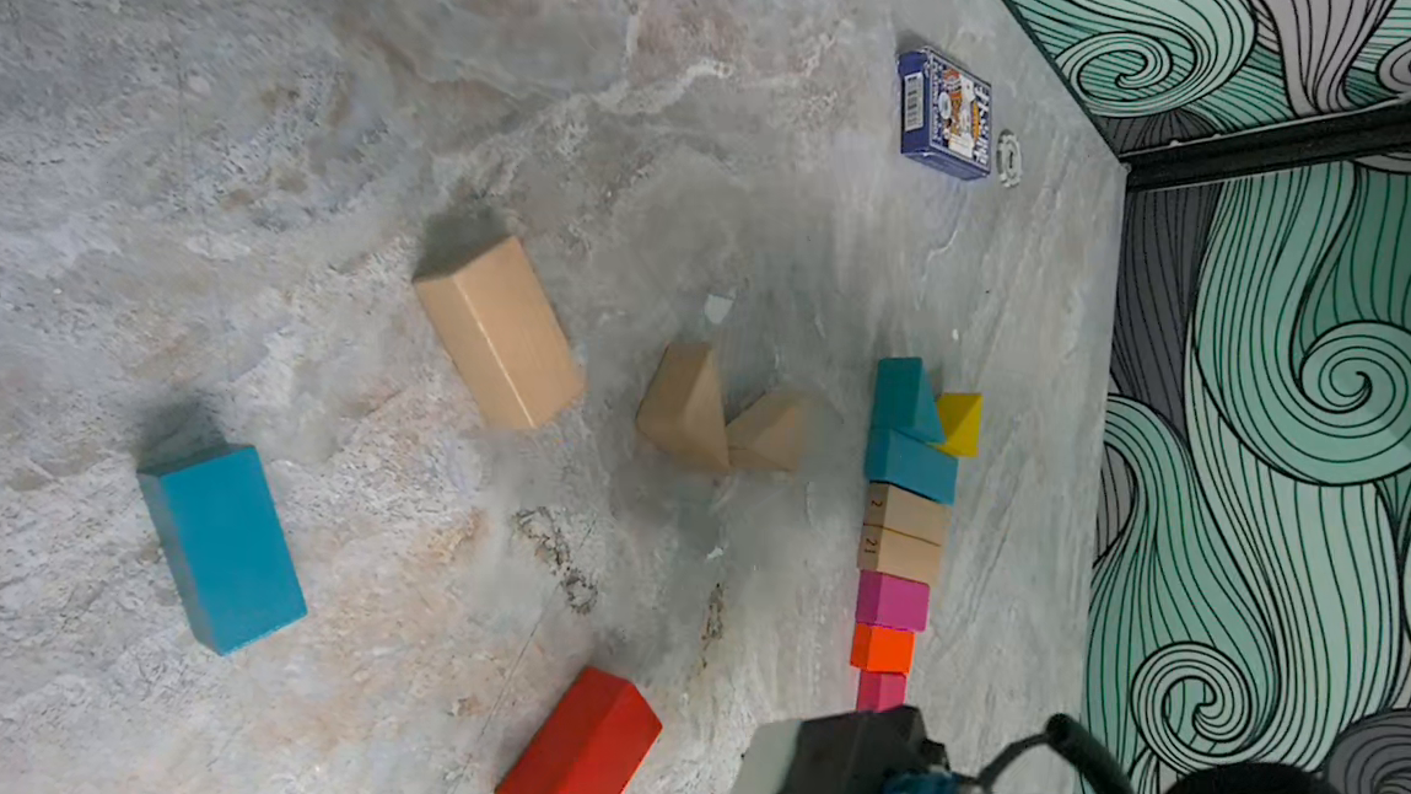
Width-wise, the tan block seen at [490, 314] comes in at 4 centimetres.
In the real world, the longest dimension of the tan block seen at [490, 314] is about 6 centimetres.
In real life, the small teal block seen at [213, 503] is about 5 centimetres long.
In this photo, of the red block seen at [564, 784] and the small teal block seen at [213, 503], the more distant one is the red block.
